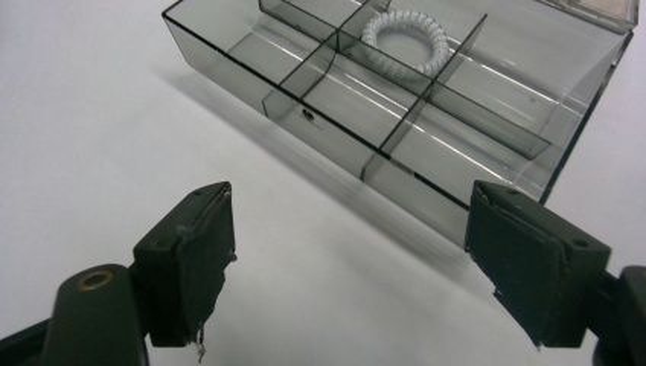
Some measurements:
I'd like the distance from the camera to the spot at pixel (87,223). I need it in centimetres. 16.0 cm
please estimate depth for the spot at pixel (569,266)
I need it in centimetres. 6.3 cm
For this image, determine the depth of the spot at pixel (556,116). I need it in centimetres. 17.7 cm
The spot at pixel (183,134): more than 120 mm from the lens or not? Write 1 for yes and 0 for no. 1
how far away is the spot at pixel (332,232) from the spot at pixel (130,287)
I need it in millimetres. 105 mm
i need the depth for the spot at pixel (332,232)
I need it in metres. 0.158 m
